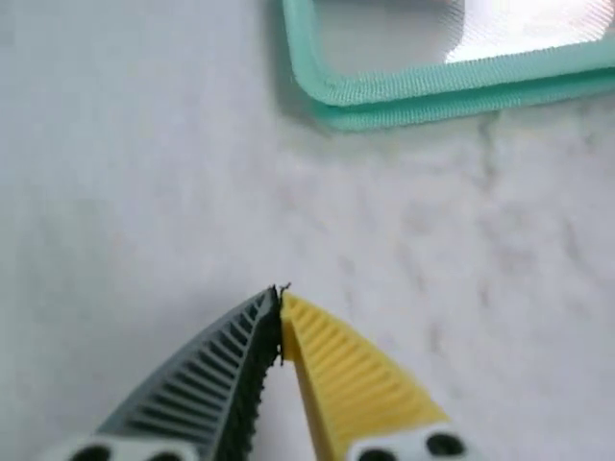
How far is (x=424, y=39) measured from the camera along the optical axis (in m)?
0.218

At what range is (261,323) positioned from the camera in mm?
117

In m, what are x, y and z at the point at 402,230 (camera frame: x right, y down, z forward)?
(0.041, 0.000, 0.190)

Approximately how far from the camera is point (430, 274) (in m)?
0.182

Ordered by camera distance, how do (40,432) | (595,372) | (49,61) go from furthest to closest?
(49,61)
(40,432)
(595,372)

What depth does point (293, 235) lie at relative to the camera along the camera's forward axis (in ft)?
0.652

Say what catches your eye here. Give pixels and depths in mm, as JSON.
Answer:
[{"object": "pouch", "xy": [423, 81], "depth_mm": 196}]

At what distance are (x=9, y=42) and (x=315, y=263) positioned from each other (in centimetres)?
25.2

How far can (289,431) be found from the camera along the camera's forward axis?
0.562 ft

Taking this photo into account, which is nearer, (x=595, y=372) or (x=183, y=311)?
(x=595, y=372)

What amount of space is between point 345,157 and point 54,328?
0.160 metres

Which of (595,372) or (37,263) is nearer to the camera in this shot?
(595,372)

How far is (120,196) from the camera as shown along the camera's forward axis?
223 mm

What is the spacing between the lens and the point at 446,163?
7.69 inches

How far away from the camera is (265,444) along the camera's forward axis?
0.171 metres

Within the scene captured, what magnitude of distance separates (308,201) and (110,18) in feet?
0.590

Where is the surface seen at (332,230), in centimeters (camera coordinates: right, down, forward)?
(1.1, -0.1, 19.6)
